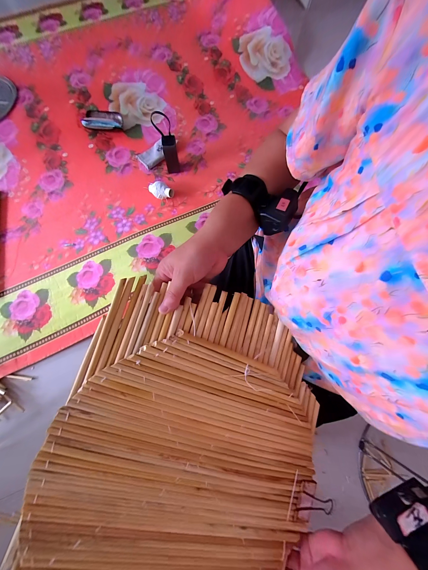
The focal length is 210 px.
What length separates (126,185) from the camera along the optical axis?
0.826m

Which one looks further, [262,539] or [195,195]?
[195,195]

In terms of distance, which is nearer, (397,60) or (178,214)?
(397,60)

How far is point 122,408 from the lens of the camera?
24.0 centimetres

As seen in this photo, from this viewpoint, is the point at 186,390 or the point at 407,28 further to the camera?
the point at 186,390

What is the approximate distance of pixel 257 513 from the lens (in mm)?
276

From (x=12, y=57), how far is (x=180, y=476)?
176.9 centimetres

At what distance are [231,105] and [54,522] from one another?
4.275ft

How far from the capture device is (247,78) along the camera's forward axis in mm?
947

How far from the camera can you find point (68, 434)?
0.222m

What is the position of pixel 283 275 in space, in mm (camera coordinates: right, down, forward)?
(82, -11, 247)

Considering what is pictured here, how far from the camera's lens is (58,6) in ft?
3.228

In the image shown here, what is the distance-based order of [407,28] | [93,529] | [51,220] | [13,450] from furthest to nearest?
[51,220]
[13,450]
[93,529]
[407,28]

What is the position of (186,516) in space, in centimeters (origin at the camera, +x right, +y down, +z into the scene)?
(-3.3, 27.2, 24.9)

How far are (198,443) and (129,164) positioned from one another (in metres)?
0.961

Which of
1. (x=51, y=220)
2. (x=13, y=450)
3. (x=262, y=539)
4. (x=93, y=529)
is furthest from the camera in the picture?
(x=51, y=220)

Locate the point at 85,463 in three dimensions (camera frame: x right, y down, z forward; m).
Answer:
(-0.136, 0.188, 0.223)

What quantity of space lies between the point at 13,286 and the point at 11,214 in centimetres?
28.4

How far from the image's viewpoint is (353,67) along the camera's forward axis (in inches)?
6.58

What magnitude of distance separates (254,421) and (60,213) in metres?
0.943

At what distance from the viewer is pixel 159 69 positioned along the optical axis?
3.039 feet

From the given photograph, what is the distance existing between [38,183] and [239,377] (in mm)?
1047

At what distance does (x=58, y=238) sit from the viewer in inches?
30.74
